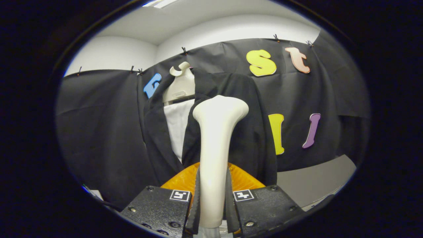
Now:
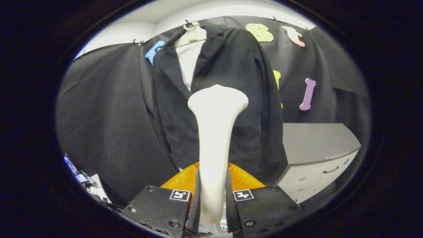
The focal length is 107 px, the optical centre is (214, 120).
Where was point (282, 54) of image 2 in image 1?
[286, 90]
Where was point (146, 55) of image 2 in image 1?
[145, 89]
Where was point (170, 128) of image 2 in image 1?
hidden
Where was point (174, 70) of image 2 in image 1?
[162, 138]
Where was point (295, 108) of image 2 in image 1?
[297, 148]
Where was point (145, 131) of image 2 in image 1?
[145, 167]
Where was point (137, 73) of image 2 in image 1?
[136, 107]
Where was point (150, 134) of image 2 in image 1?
[149, 170]
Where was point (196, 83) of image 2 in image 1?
[185, 158]
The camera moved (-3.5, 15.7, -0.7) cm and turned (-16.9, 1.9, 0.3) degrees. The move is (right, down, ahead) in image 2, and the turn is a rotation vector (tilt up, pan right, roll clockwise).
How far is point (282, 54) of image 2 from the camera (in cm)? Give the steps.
Same point in image 1: (286, 90)
Lens distortion: too large to triangulate
Depth: about 47.6 cm
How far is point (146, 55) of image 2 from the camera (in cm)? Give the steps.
Same point in image 1: (145, 89)
Lens distortion: too large to triangulate
Depth: about 68.4 cm
